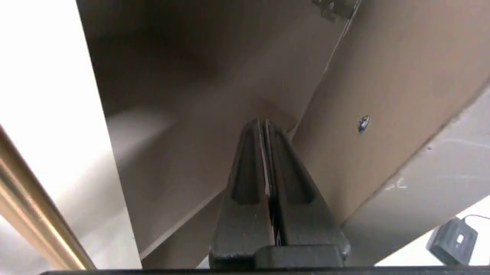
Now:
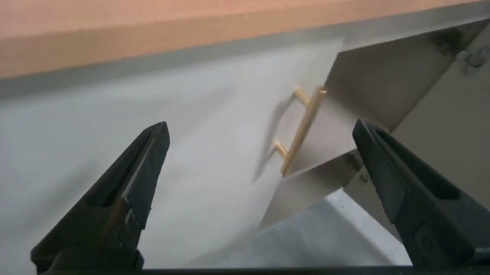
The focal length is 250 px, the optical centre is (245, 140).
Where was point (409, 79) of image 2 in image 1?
[292, 49]
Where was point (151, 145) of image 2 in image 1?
on the gripper
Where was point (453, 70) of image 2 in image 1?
[338, 27]
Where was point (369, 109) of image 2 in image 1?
[257, 95]
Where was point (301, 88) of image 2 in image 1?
out of view
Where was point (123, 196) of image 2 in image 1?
on the gripper
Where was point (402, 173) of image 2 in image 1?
on the gripper
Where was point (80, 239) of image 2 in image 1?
on the gripper
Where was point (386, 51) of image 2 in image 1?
[259, 18]
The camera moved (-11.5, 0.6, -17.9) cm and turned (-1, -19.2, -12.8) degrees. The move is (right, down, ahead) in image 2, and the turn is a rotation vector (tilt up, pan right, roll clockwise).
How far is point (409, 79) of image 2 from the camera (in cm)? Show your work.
Match in image 1: (292, 49)
Lens distortion: small
Corrected for the turn = (292, 49) rotated by (1, 19.2, 12.8) degrees = (413, 55)
Parallax in y = 55 - 79 = -24 px
Pixels from centre = 55 - 140 = -85 px
Depth = (focal length × move down - pixels from centre × move ahead) / parallax = (250 × 0.6 - (-85) × (-17.9)) / (-24) = (150 - 1521.5) / (-24) = -1371.5 / (-24) = 57.1 cm
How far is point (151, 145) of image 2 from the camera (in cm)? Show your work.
Match in image 1: it moves with the camera, so can't triangulate
Estimated depth ≈ 10.7 cm
